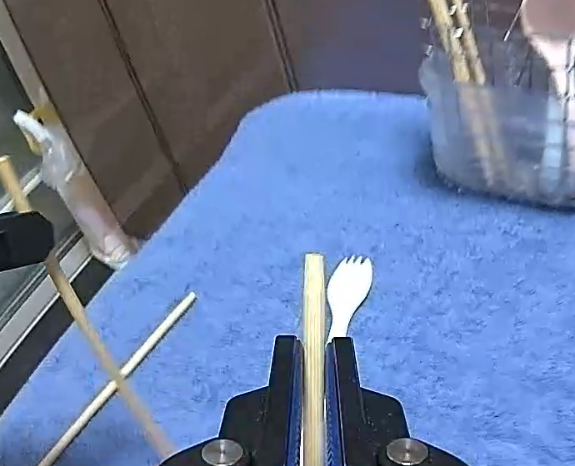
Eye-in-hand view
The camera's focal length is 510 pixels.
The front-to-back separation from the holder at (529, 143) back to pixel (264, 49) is 22.6 centimeters.
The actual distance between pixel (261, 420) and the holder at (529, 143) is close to 28.2 centimeters.
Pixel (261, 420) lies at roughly 9.4 centimeters from the camera.
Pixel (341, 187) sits 40.5 centimeters from the camera.
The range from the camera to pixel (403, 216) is 36.3 centimeters.
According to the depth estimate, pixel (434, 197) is 36.7 centimeters from the camera.
